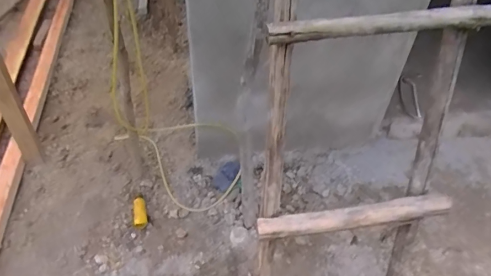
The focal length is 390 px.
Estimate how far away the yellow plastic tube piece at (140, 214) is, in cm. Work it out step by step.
Opposite edges: (139, 196), (141, 227)
Actual size ≈ 13.1 cm
Size in pixels = √((141 − 139)² + (227 − 196)²) = 31 px
Distance from the camera = focal length × actual size ÷ size in pixels = 390 × 13.1 ÷ 31 = 164.8 cm
